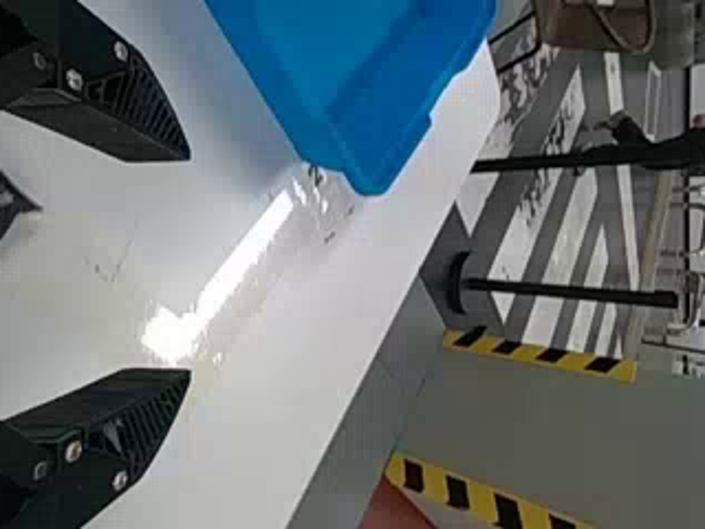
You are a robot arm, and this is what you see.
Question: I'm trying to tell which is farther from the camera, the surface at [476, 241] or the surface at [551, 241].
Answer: surface at [551, 241]

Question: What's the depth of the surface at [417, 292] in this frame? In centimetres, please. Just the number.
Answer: 202

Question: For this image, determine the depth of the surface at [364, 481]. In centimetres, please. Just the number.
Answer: 182

